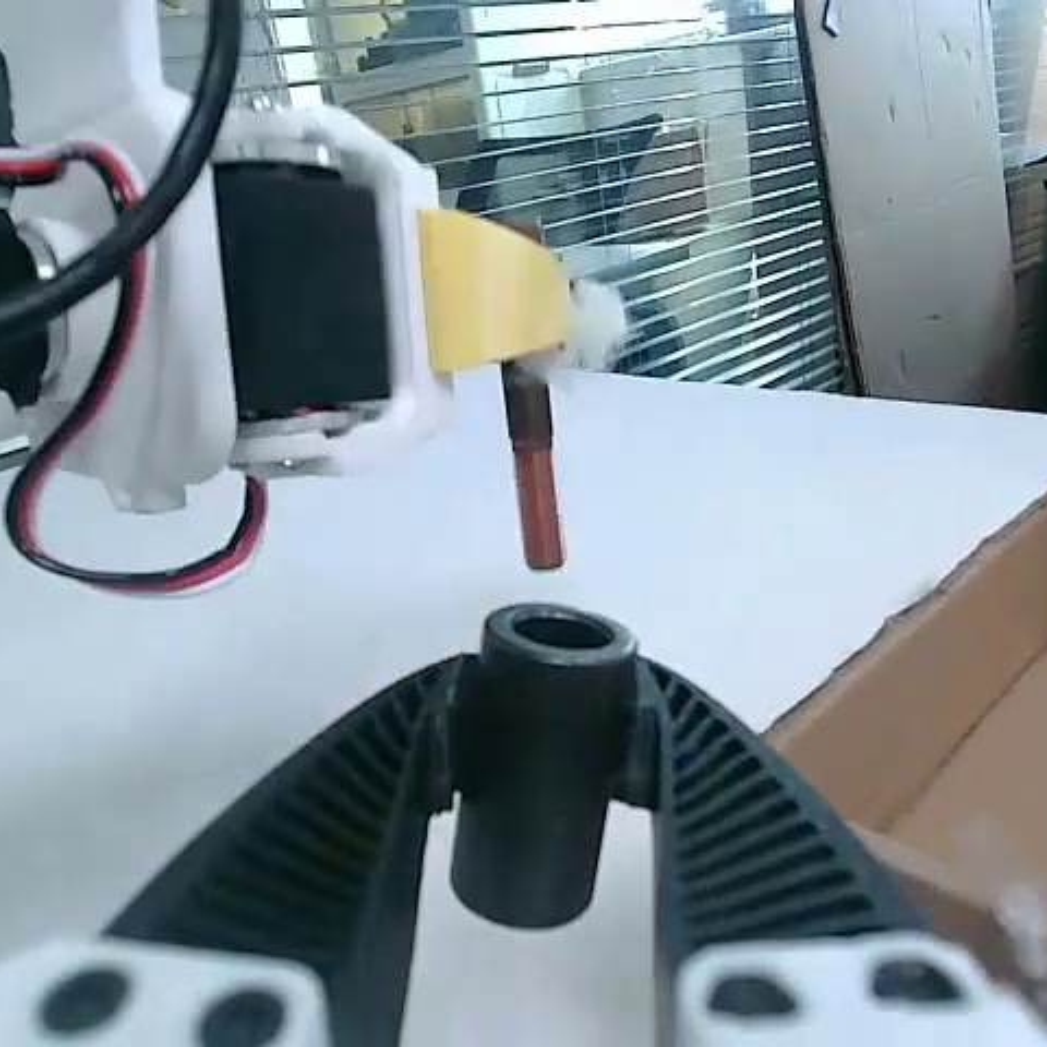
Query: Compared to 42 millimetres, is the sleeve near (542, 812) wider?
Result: No
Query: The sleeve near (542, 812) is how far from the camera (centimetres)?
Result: About 11.4 centimetres
